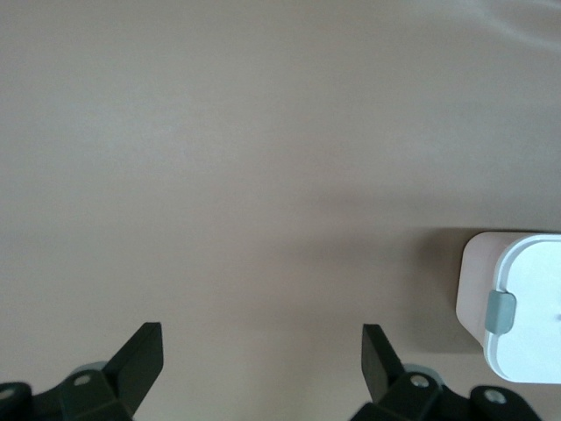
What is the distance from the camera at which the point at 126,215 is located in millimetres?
595

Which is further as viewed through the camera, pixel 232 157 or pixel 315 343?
pixel 315 343

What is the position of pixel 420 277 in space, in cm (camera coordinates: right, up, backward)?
(25.9, -12.0, -64.0)

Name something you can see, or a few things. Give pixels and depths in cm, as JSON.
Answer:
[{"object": "box", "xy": [527, 307], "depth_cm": 50.5}]

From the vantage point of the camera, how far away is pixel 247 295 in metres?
0.63

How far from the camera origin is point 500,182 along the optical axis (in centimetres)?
62.3

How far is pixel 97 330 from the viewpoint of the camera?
0.62 meters

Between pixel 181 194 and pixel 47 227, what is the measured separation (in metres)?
0.24

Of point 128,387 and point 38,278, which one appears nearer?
point 128,387

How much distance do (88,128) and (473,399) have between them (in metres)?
0.64

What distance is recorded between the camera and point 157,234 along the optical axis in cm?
60.2

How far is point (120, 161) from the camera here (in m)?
0.58

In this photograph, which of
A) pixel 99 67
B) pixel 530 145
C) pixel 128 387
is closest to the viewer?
pixel 128 387

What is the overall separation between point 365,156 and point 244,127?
0.716 ft

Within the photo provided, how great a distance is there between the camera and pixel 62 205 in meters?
0.59

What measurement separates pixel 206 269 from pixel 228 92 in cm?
31.3

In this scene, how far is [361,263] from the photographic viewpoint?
63.0 centimetres

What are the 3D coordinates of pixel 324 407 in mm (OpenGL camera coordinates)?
(82, -382, -668)
